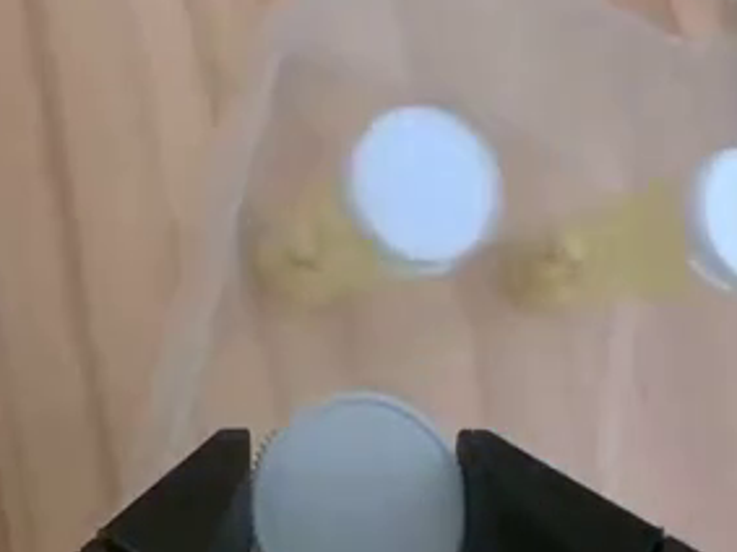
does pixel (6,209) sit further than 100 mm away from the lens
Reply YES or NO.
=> YES.
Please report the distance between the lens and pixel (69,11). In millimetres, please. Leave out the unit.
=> 187
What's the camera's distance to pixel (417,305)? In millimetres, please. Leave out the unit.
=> 214
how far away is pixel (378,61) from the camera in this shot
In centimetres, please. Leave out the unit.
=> 22.0
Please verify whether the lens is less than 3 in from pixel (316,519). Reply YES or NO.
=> NO.
